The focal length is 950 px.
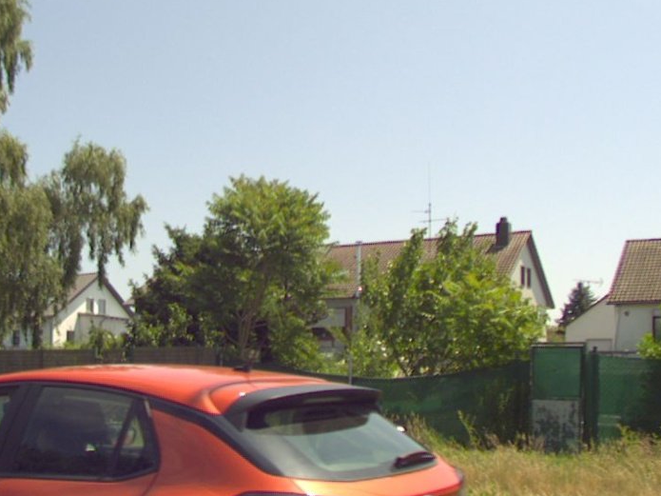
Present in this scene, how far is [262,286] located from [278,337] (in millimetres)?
1463

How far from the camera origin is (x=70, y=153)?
3118cm

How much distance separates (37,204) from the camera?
27.5 metres

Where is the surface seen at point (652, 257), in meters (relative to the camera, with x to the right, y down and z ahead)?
(16.57, 0.64, 54.39)

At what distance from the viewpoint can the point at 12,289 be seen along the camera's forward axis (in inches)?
1133

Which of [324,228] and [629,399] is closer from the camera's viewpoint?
[629,399]

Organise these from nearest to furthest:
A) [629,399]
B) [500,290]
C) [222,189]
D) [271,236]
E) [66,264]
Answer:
[629,399], [500,290], [271,236], [222,189], [66,264]

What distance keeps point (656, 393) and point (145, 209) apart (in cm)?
1998

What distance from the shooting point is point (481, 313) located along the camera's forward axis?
60.9 feet

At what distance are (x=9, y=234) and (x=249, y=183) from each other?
9.12m

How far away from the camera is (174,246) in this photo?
26.6m

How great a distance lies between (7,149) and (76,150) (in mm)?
2399

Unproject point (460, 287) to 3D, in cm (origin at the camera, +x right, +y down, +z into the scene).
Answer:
(242, 75, 1916)

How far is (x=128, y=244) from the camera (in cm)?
3202

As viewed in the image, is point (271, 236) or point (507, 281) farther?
point (507, 281)

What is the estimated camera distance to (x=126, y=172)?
31.6 metres

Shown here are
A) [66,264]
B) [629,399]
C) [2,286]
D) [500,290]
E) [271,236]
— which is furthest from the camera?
[66,264]

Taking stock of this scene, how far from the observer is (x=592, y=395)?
1729cm

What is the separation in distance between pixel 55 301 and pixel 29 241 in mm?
2357

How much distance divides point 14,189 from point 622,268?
114 ft

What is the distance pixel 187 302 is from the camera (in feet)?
81.5

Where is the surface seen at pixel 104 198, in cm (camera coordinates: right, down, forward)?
(-739, -162, 3046)
